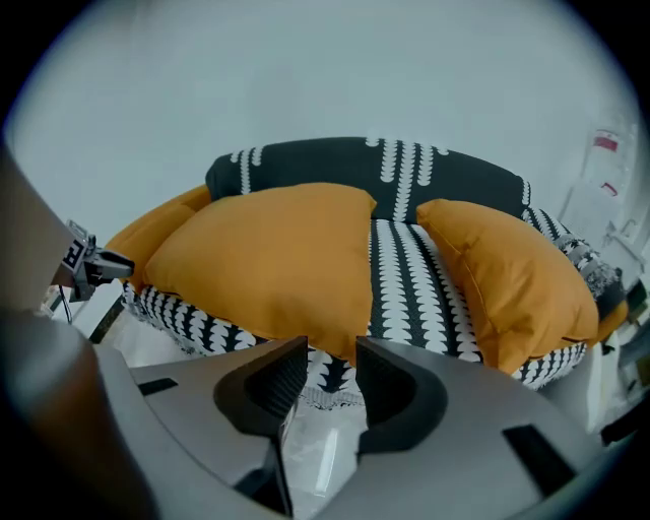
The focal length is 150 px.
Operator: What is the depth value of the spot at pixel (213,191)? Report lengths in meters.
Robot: 0.599 m from the camera.
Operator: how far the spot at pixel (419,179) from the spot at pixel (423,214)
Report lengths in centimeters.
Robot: I'd say 23.3 cm.
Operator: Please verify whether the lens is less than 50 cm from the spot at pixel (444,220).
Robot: yes
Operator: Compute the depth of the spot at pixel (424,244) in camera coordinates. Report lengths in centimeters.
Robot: Somewhere near 39.0 cm.
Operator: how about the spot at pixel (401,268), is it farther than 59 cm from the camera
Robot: no
